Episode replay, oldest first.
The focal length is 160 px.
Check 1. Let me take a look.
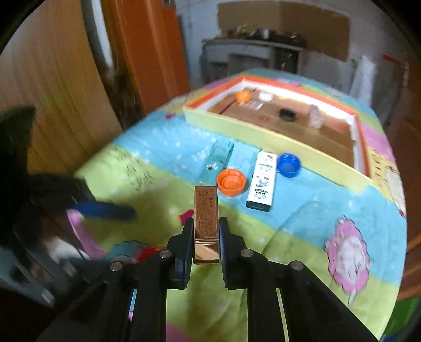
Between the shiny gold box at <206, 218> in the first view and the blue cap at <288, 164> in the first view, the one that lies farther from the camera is the blue cap.
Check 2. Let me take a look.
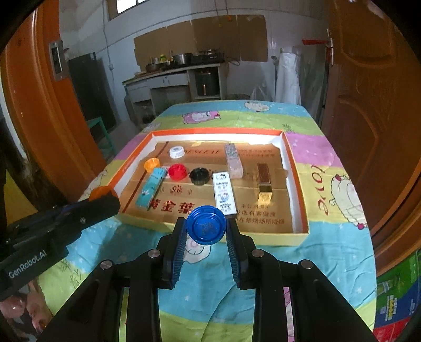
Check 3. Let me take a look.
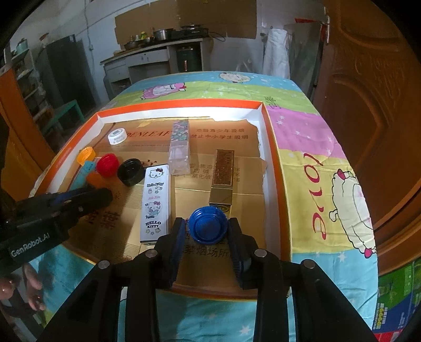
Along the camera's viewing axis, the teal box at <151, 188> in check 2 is 24.9 centimeters out.
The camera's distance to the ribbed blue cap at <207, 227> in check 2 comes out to 11.6 centimeters.
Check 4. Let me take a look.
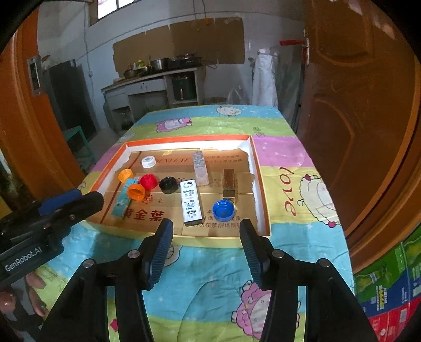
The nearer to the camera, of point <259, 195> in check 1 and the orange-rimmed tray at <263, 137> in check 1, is point <259, 195> in check 1.
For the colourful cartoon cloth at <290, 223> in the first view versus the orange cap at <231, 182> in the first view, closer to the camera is the colourful cartoon cloth.
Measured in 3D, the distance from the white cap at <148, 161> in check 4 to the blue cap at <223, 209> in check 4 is 18.8 centimeters.
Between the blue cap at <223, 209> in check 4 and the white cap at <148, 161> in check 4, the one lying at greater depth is the white cap.
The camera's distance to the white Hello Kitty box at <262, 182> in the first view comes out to 16.6 centimeters.
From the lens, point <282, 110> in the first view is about 24.7 centimeters away.
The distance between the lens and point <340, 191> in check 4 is 48.4 centimeters.
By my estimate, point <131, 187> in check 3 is 16.0 centimeters from the camera.
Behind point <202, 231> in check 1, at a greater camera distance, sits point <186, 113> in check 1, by 14.6 centimeters.
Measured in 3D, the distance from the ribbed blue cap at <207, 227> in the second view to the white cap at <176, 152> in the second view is 22.2 centimeters.
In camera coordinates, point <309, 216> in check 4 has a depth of 20.9 centimeters.
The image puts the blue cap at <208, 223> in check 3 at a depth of 12.1 centimeters.
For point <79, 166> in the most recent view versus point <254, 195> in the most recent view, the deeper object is point <79, 166> in the most recent view.
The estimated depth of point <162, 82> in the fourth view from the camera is 141.1 centimeters.
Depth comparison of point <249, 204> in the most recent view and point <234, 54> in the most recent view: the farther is point <234, 54> in the most recent view.
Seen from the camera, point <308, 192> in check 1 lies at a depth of 15.9 centimeters.
